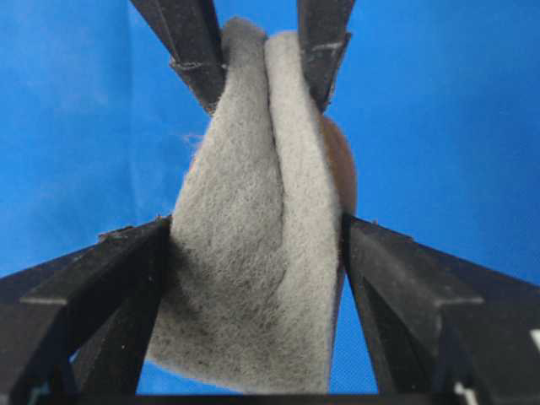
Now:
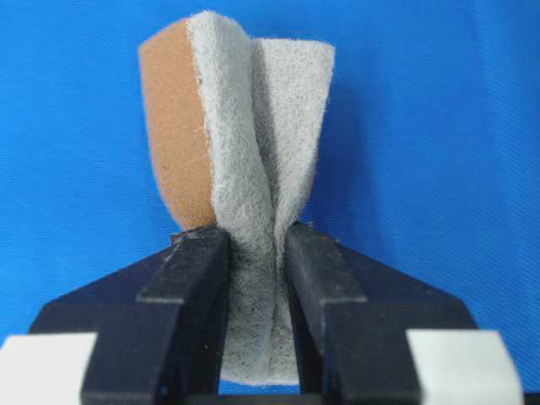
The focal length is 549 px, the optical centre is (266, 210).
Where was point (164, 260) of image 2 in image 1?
on the gripper
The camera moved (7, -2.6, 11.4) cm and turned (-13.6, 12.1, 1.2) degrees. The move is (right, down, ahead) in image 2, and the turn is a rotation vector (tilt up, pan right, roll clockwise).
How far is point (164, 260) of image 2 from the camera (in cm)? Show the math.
Match in image 1: it moves with the camera, so can't triangulate
Depth by eye ≈ 10.9 cm
